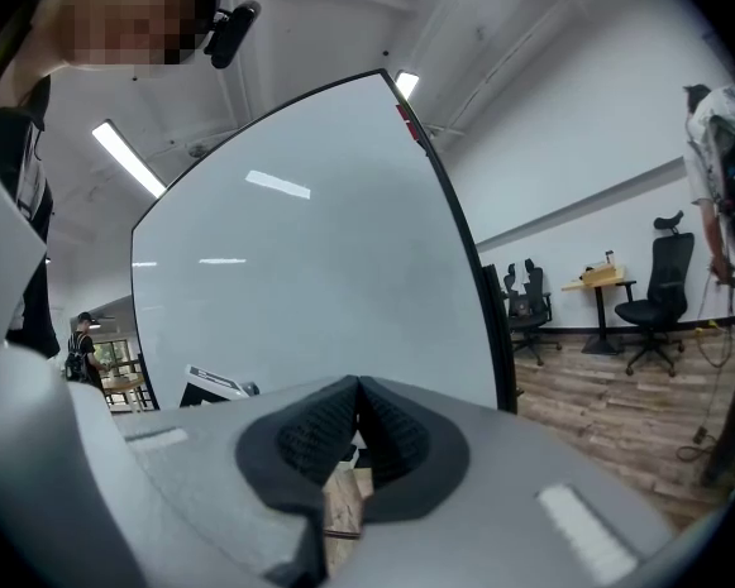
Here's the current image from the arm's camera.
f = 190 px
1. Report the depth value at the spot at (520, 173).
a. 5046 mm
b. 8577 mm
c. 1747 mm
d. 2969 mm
c
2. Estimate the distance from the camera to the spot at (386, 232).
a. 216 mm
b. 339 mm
b
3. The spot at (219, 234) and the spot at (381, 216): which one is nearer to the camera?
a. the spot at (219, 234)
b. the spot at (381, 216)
b
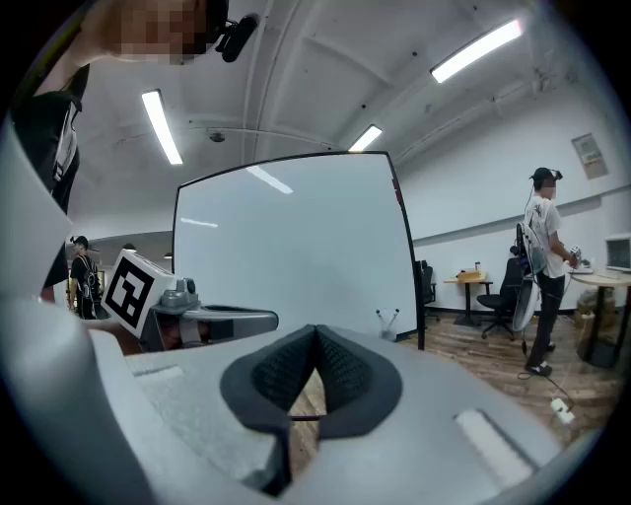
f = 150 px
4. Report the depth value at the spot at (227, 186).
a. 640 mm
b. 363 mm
a
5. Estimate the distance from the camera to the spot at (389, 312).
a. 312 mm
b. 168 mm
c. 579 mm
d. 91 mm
c
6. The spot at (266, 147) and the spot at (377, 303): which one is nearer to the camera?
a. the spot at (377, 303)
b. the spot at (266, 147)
a
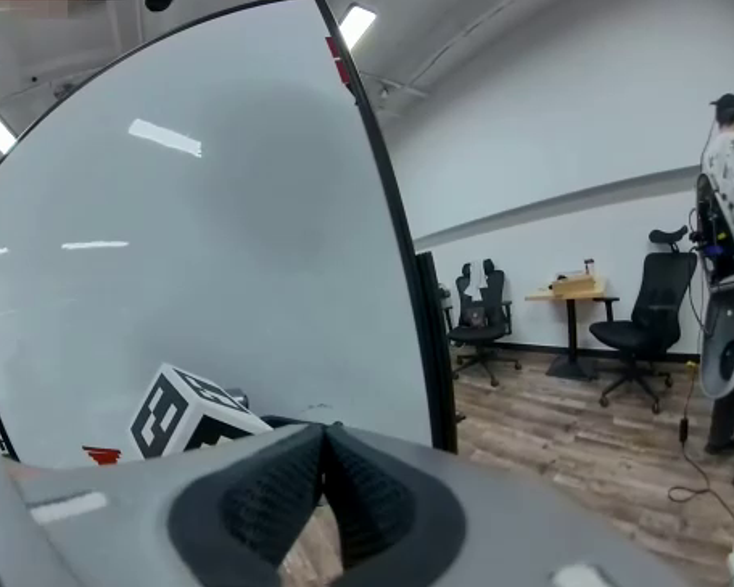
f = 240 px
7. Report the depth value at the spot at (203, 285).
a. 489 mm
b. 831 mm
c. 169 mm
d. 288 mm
d
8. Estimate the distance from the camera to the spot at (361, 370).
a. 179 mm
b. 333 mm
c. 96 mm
b
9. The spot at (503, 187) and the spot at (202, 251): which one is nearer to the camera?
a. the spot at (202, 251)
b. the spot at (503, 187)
a
